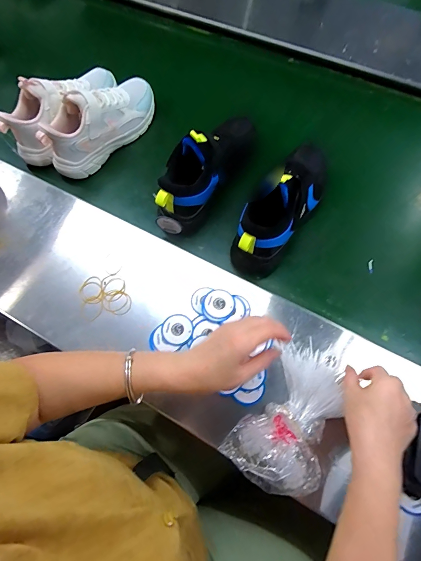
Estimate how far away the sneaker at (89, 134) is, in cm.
63.5
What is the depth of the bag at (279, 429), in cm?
43.1
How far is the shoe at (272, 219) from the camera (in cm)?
54.8
